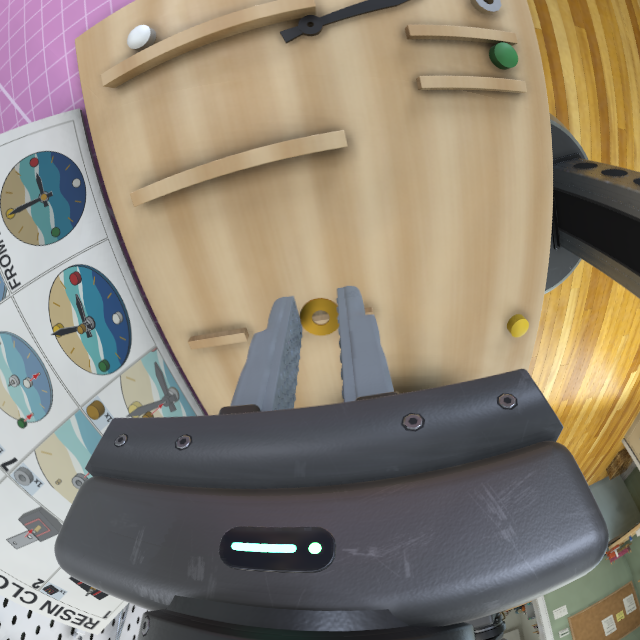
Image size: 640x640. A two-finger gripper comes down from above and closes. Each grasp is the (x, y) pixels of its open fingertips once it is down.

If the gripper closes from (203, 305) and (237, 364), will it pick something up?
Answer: Yes

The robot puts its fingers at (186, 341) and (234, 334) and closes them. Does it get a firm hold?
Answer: No

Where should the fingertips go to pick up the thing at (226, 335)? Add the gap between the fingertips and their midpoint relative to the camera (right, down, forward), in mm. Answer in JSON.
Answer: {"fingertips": [[210, 320], [224, 352]], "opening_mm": 31, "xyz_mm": [-80, 13, 236]}

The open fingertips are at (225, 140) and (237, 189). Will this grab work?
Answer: Yes

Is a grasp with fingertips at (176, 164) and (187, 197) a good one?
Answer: Yes

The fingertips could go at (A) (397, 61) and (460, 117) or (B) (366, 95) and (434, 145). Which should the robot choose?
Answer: A

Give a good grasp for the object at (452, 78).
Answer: [[468, 62], [476, 106]]

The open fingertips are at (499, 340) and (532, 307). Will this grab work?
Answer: Yes

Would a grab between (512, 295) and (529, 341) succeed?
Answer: Yes

